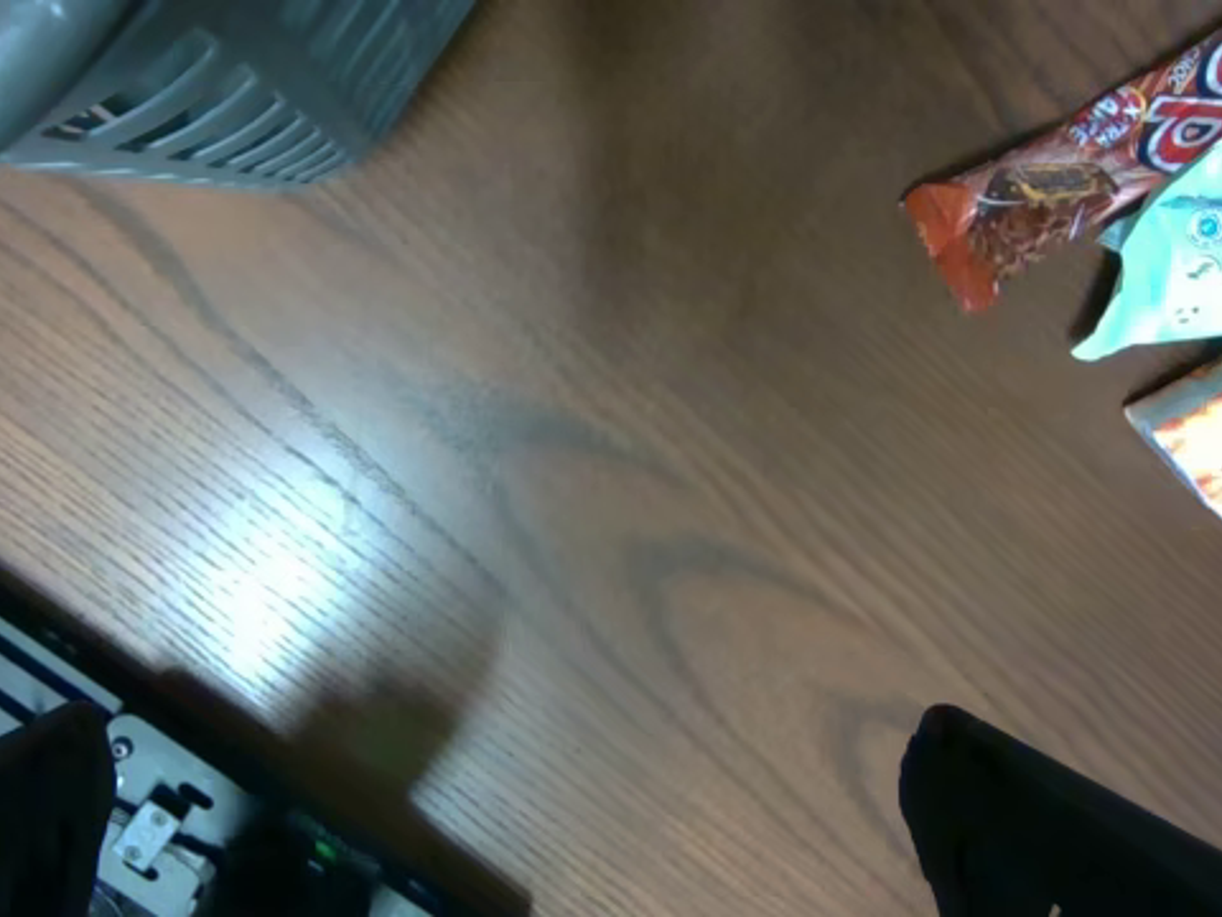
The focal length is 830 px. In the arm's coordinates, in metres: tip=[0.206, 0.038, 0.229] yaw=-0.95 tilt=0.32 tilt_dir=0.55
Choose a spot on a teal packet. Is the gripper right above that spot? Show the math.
Teal packet: pixel (1215, 281)
Spot straight below the gripper: (487, 459)
Offset right in the image ≈ 0.250 m
Offset up in the image ≈ 0.072 m
Image right, in the arm's axes = (cos(yaw), sin(yaw)) = (cos(-0.95), sin(-0.95)) = (0.582, -0.813)
Image up, in the arm's axes = (-sin(yaw), cos(yaw)) = (0.813, 0.582)
Move = offset right * image right + offset up * image up = 0.250 * (0.582, -0.813) + 0.072 * (0.813, 0.582) = (0.204, -0.161) m
Goal = tip + move = (0.206, 0.038) + (0.204, -0.161) = (0.410, -0.123) m
Length of the move = sqrt(0.204^2 + (-0.161)^2) = 0.260 m
Lined up (within 0.02 m)? 0.260 >= 0.02, so no
